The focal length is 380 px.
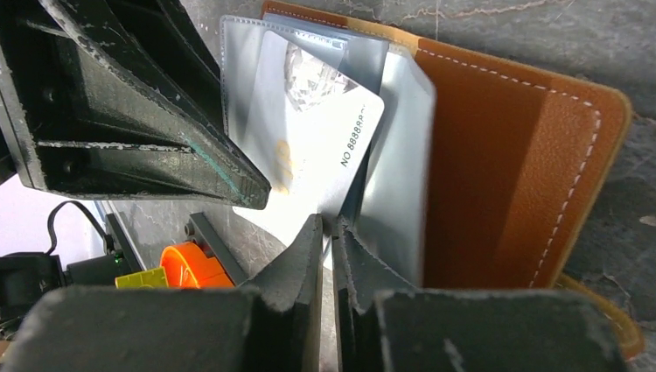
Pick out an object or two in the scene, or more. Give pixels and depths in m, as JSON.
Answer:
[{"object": "pale credit card", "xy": [312, 141], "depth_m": 0.140}]

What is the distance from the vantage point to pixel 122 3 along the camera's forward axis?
0.452ft

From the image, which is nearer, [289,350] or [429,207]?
[289,350]

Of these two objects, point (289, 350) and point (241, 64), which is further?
point (241, 64)

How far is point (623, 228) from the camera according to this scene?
0.09m

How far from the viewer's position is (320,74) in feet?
0.42

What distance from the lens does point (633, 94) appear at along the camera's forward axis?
0.270ft

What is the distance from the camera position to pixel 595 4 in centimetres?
8.5

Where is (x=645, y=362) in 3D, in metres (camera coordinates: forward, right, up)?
(0.088, 0.075, -0.042)

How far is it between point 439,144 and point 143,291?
0.10m

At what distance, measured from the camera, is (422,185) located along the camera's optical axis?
0.379 feet

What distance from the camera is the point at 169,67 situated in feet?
0.49

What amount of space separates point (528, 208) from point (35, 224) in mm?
823

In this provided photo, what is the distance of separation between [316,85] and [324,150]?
2.3cm

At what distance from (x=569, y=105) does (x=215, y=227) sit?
0.23 metres

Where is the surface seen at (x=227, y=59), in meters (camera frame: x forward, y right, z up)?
(0.152, -0.040, 0.051)

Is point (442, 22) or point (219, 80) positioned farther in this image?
point (219, 80)

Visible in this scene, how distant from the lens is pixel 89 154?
14.6 cm
